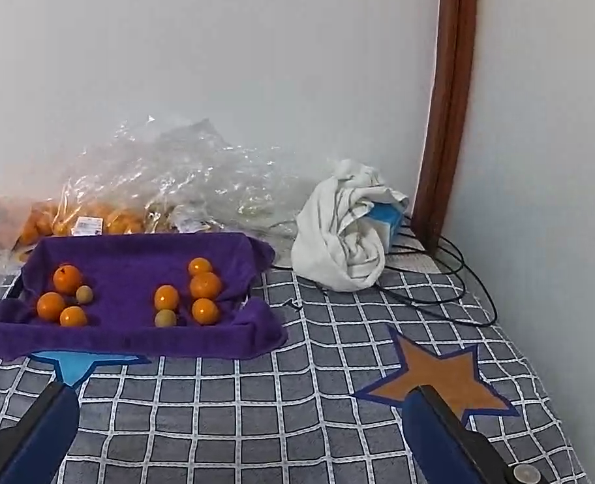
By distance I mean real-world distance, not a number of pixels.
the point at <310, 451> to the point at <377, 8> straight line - 68.5 cm
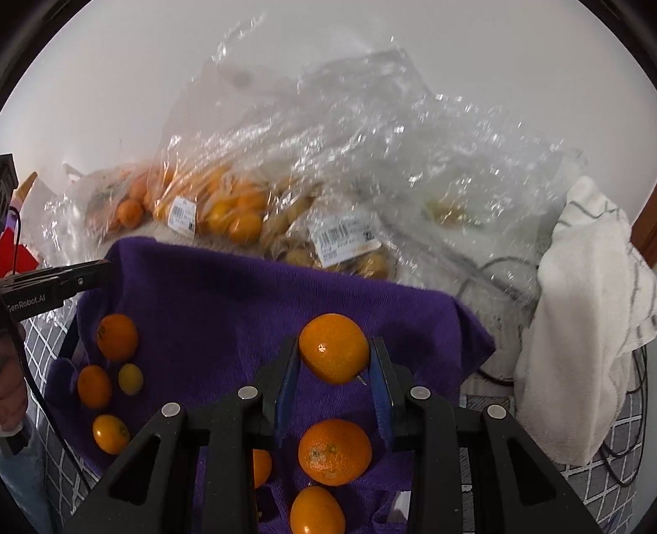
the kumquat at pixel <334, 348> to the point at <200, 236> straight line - 20.5 cm
